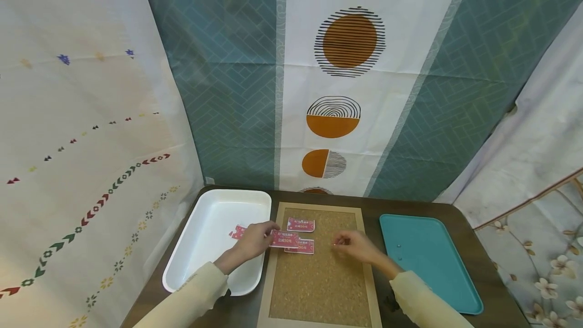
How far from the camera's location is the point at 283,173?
2.571 ft

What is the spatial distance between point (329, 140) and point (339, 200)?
1.004 ft

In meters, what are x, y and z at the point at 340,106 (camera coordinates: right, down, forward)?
(0.127, -0.181, 0.598)

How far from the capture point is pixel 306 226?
715mm

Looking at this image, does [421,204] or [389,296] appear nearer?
[389,296]

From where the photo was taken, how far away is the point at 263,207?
71.9 cm

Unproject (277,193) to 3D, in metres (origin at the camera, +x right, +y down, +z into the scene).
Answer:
(-0.071, 0.132, 0.896)

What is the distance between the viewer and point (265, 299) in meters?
0.558

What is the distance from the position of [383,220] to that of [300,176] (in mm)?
336

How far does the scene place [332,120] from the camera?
0.622 meters

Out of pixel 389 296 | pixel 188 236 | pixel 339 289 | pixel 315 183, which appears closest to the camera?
pixel 389 296

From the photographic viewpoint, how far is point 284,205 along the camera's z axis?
779mm

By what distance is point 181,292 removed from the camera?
0.400 meters

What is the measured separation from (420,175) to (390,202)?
0.542 ft

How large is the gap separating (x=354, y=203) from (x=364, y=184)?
0.305ft

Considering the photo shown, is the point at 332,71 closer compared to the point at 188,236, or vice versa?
the point at 332,71

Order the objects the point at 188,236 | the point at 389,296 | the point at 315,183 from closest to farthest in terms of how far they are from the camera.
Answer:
1. the point at 389,296
2. the point at 188,236
3. the point at 315,183

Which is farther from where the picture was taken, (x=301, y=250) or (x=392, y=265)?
(x=301, y=250)

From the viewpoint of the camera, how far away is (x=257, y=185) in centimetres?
85.4

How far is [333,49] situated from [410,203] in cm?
66.8

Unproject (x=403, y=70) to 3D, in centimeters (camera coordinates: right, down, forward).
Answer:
(26.3, -25.2, 52.0)

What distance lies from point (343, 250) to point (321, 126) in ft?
1.287

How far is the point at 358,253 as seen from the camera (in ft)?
1.800
